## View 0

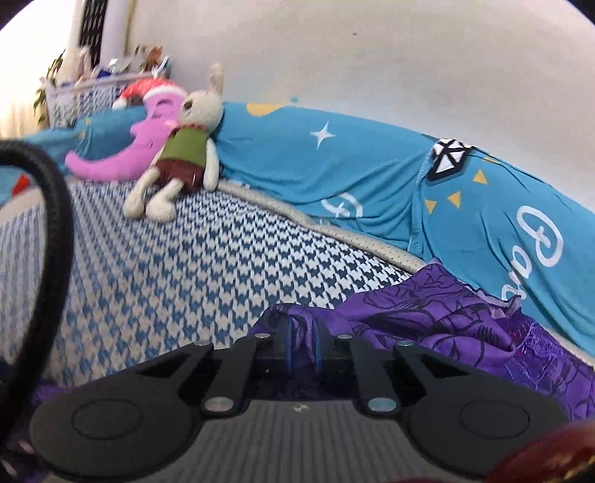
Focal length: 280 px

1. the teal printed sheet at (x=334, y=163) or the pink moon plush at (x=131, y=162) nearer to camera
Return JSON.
{"answer": "teal printed sheet"}
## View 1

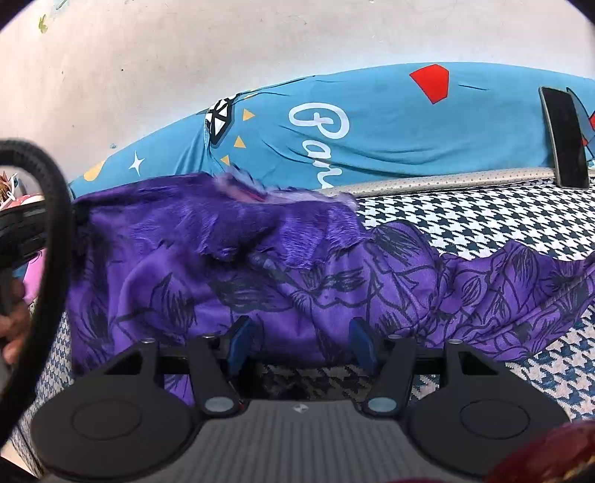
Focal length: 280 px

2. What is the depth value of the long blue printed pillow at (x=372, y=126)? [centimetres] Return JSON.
{"answer_cm": 34.6}
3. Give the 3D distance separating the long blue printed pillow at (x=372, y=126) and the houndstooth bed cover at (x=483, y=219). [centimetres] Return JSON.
{"answer_cm": 19.5}
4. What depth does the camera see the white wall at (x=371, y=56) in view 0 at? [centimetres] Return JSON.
{"answer_cm": 39.9}
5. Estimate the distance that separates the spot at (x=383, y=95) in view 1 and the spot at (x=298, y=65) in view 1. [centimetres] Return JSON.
{"answer_cm": 17.3}
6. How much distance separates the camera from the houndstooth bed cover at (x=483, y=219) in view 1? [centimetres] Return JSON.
{"answer_cm": 26.9}
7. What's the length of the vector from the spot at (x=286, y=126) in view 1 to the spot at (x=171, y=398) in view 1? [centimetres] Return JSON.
{"answer_cm": 38.9}
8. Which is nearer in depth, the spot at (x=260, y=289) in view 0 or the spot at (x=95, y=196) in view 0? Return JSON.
{"answer": "spot at (x=260, y=289) in view 0"}
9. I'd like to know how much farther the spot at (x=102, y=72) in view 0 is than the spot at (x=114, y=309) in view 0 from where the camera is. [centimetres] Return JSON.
{"answer_cm": 24.6}
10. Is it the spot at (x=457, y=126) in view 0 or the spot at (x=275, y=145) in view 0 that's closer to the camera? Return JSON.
{"answer": "spot at (x=457, y=126) in view 0"}
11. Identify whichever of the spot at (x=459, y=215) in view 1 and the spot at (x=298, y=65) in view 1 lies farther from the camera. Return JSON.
{"answer": "spot at (x=298, y=65) in view 1"}
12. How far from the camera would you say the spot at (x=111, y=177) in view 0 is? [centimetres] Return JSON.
{"answer_cm": 49.3}
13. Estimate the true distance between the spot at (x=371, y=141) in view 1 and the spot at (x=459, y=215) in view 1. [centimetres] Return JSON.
{"answer_cm": 15.9}
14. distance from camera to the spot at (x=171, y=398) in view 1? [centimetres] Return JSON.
{"answer_cm": 5.5}
